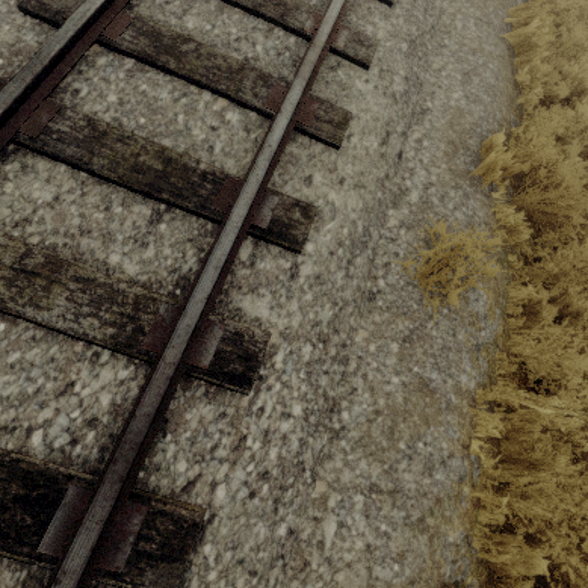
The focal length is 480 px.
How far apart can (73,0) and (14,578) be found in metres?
3.63

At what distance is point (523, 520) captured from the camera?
359cm

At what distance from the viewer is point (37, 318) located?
2.92 metres

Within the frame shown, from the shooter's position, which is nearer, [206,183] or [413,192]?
[206,183]

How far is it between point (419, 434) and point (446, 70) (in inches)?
140

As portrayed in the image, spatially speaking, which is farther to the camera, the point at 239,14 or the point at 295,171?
the point at 239,14

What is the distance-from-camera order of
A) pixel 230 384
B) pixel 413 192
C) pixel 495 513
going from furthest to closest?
pixel 413 192 > pixel 495 513 > pixel 230 384

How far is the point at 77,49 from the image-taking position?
348 cm

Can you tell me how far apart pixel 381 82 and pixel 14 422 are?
3.61 m

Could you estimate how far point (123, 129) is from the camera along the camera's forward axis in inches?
133

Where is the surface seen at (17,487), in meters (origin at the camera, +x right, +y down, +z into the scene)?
(-1.28, 0.89, 2.68)

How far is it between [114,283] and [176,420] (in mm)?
876

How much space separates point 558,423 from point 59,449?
137 inches

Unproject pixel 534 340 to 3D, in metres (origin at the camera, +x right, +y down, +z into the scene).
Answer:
(2.22, 0.43, 4.27)

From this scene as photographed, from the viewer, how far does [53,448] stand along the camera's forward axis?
9.20 ft

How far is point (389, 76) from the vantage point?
418 cm

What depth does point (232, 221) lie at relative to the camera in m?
3.14

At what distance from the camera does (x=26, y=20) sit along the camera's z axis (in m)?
3.57

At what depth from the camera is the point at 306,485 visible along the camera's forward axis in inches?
122

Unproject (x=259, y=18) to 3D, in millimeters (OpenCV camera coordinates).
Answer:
(-301, -2421, 4052)

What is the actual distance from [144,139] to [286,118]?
99 centimetres

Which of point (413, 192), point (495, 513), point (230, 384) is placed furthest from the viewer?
point (413, 192)
